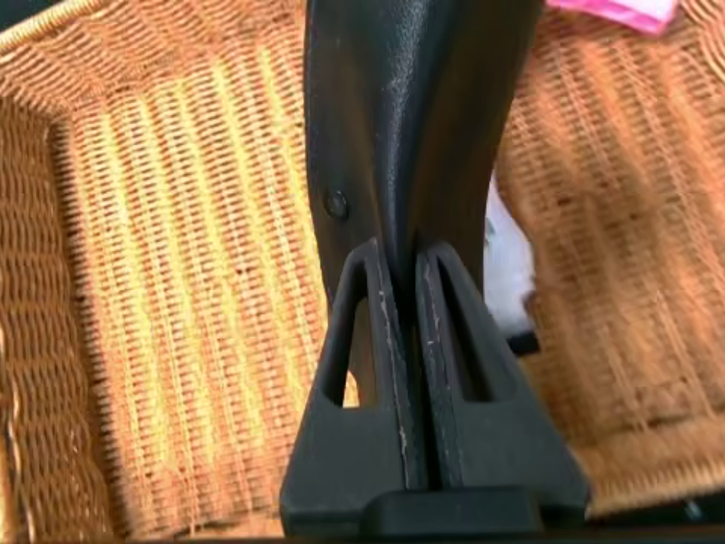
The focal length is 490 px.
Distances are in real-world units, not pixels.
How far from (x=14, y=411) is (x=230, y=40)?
0.244 meters

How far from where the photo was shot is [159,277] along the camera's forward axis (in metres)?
0.300

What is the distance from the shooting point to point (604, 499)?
176mm

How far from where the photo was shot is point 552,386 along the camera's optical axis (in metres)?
0.242

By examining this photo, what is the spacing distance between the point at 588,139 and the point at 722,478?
0.163m

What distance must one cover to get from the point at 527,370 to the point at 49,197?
0.309m

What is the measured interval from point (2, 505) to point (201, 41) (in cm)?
27.4

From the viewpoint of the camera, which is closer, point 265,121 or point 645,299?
point 645,299

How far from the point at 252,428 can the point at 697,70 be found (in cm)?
29.9

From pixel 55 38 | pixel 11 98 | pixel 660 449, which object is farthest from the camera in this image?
pixel 11 98

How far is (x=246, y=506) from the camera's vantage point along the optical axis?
266mm

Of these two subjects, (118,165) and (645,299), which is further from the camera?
(118,165)

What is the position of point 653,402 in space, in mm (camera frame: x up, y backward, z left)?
(-62, -230, -137)

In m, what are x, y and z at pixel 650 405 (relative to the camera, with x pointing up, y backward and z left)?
(-0.063, -0.230, -0.136)

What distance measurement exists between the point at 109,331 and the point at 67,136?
0.137m

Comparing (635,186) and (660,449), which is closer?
(660,449)

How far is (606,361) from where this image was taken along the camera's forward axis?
0.780 ft

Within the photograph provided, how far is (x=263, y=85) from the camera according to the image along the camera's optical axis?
29.9 centimetres

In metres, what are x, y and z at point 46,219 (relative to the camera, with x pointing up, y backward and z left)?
(0.033, -0.303, 0.199)

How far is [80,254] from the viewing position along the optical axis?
0.312 meters

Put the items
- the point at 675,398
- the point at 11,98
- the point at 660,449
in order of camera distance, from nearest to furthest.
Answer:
the point at 660,449 → the point at 675,398 → the point at 11,98

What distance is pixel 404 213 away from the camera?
0.353ft

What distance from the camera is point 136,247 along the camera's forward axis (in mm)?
306
